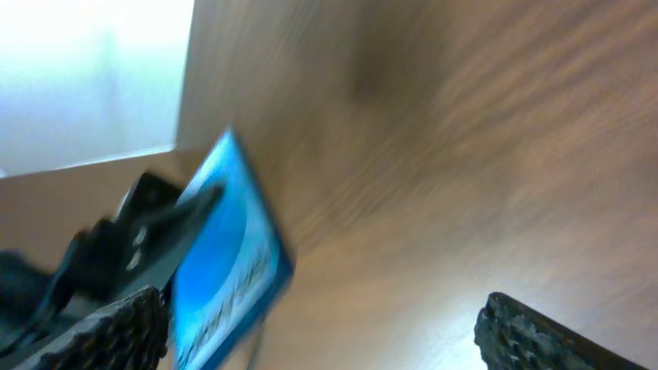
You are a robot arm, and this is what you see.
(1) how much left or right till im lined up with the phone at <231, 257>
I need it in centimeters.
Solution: 4.4 centimeters left.
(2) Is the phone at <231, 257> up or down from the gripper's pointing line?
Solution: It's down.
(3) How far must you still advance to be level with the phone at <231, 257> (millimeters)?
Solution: I'd say 54 millimeters.
